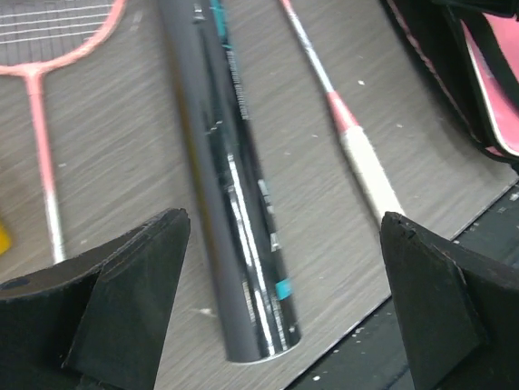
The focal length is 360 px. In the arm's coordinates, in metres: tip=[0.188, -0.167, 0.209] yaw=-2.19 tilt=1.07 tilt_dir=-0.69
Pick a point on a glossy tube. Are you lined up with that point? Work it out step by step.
Glossy tube: pixel (252, 290)
Going straight down, the gripper lands at: (262, 229)
Offset right in the image ≈ -0.007 m
Offset up in the image ≈ -0.047 m
Image right, in the arm's axes = (cos(yaw), sin(yaw)) = (cos(-2.19), sin(-2.19)) = (-0.580, -0.814)
Image up, in the arm's axes = (-sin(yaw), cos(yaw)) = (0.814, -0.580)
Move = offset right × image right + offset up × image up = -0.007 × (-0.580, -0.814) + (-0.047) × (0.814, -0.580) = (-0.034, 0.033) m
Target = tip + move = (0.188, -0.167) + (-0.034, 0.033) = (0.154, -0.134) m
Length of the move = √((-0.034)² + 0.033²) = 0.047 m
Lined up (within 0.02 m)? 0.047 ≥ 0.02, so no
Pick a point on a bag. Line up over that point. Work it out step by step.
Bag: pixel (481, 58)
Going straight down, the gripper lands at: (262, 229)
Offset right in the image ≈ 0.207 m
Offset up in the image ≈ 0.161 m
Image right, in the arm's axes = (cos(yaw), sin(yaw)) = (cos(-2.19), sin(-2.19)) = (-0.580, -0.814)
Image up, in the arm's axes = (-sin(yaw), cos(yaw)) = (0.814, -0.580)
Move = offset right × image right + offset up × image up = 0.207 × (-0.580, -0.814) + 0.161 × (0.814, -0.580) = (0.011, -0.262) m
Target = tip + move = (0.188, -0.167) + (0.011, -0.262) = (0.199, -0.429) m
Length of the move = √(0.011² + (-0.262)²) = 0.262 m
Lined up before moving (within 0.02 m)? 0.262 ≥ 0.02, so no
